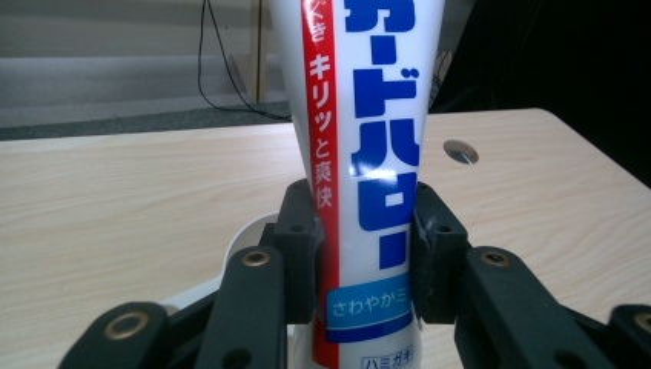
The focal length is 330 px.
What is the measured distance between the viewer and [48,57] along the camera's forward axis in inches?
43.42

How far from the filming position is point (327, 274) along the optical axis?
85mm

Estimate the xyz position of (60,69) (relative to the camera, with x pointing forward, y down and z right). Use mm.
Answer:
(1226, -426, -984)

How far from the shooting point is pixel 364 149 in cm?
8.2

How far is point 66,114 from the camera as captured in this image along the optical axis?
1308 mm

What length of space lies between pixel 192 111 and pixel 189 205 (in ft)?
4.158

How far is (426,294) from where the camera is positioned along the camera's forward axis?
0.082 m

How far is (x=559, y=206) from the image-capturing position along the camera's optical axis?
0.401 m

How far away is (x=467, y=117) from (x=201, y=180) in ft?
1.305

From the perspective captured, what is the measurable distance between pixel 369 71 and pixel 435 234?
0.042 m

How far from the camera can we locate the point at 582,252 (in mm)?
354

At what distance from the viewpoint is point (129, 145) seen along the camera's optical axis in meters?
0.356

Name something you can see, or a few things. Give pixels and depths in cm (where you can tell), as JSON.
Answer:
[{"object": "tube", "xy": [361, 177], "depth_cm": 8.3}, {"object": "cup", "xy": [246, 240]}]

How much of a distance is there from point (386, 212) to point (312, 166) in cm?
2.2

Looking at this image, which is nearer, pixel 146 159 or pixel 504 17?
pixel 146 159

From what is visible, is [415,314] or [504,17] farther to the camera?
[504,17]

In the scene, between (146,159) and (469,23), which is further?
(469,23)

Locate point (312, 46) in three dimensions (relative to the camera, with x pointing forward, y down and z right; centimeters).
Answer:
(7.9, -3.3, -0.3)
